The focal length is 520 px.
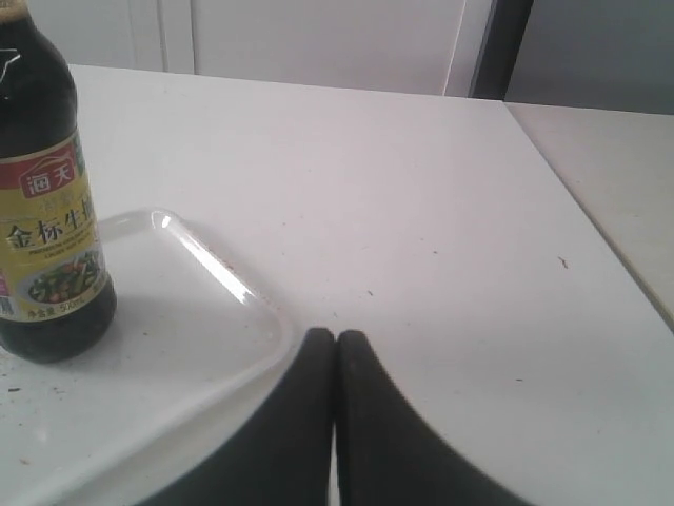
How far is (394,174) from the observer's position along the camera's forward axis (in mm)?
530

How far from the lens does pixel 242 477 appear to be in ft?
0.205

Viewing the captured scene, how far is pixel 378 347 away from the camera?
1.098 feet

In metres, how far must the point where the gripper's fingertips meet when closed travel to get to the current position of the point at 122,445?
0.198

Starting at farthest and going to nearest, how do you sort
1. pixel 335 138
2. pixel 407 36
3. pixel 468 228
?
pixel 407 36 → pixel 335 138 → pixel 468 228

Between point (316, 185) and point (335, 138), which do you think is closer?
point (316, 185)

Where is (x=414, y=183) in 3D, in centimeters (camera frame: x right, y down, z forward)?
(7.9, -4.6, 51.7)

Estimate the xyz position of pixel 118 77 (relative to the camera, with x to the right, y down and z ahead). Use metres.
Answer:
(-0.287, -0.202, 0.693)

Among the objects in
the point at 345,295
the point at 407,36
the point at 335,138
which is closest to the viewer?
the point at 345,295

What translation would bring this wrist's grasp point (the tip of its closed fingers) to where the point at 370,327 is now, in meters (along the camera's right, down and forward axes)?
(0.024, 0.034, 0.229)

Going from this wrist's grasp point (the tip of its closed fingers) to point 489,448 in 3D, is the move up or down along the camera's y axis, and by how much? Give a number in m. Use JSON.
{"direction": "down", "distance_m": 0.085}

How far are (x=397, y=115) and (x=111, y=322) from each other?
0.443m

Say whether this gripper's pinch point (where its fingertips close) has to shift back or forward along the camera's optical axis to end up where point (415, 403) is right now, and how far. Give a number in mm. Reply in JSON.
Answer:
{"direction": "forward", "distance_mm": 181}

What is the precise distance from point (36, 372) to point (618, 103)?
107.8 cm

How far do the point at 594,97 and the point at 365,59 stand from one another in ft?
1.489

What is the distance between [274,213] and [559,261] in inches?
9.55

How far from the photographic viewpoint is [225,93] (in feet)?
2.214

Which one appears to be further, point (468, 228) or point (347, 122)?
point (347, 122)

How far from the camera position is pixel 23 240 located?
0.253 metres

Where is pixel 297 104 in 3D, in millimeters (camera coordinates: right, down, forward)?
(-48, -159, 663)

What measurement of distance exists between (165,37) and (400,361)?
0.922 meters

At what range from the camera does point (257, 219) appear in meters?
0.445

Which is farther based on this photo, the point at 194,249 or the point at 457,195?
the point at 457,195

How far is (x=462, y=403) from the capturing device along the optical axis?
304mm

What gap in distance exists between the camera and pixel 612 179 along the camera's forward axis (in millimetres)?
565

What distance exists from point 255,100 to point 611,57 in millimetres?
712

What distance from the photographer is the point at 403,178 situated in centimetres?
52.4
